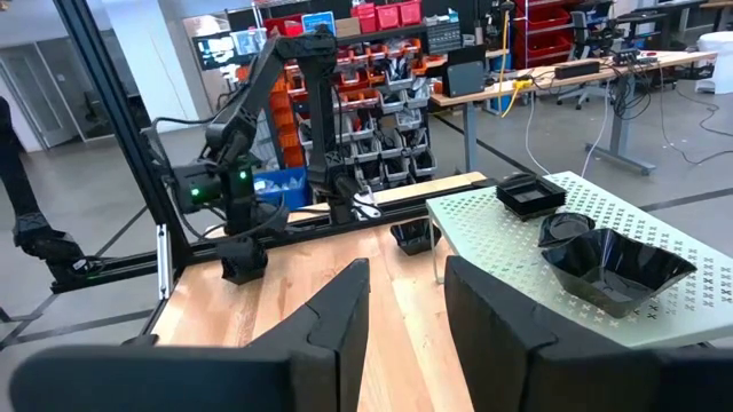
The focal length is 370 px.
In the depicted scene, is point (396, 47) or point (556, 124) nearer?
point (396, 47)

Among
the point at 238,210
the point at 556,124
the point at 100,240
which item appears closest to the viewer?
the point at 238,210

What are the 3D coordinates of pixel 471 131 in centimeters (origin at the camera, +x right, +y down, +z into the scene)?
(73.5, -54.1, 260.2)

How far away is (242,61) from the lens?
246.0 centimetres

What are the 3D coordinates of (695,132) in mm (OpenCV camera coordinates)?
(2683, -618, 2989)

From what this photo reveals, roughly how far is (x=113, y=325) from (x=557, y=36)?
461.5 cm

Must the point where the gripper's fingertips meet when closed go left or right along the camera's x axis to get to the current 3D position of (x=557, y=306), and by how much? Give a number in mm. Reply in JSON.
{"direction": "right", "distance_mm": 158}

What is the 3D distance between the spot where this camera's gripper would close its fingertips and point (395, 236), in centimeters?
60.2

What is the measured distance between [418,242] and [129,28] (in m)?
5.356

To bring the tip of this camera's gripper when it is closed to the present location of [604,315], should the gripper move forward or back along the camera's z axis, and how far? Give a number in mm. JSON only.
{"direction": "forward", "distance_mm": 198}

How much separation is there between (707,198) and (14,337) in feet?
13.231

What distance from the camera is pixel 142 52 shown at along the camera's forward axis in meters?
4.610

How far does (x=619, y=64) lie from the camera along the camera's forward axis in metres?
2.285

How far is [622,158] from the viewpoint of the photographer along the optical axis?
269.7cm

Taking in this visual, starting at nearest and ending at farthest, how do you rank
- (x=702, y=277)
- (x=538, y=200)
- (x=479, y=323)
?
(x=479, y=323) < (x=702, y=277) < (x=538, y=200)

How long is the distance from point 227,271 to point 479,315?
0.683 m

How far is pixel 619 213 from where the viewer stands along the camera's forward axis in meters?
0.440

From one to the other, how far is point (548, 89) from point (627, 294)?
2.173m

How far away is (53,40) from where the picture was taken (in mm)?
4928

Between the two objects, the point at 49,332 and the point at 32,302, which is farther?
the point at 32,302

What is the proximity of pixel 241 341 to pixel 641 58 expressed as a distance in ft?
9.401

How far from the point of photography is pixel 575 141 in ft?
10.631

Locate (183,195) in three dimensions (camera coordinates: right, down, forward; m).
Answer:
(-0.283, -0.020, 0.569)

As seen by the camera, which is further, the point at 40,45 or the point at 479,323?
the point at 40,45

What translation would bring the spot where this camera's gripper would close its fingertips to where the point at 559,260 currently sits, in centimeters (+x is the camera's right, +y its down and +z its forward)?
(18.0, 3.3, 25.4)

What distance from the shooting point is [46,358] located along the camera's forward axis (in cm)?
3.5

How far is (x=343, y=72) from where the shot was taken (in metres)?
2.181
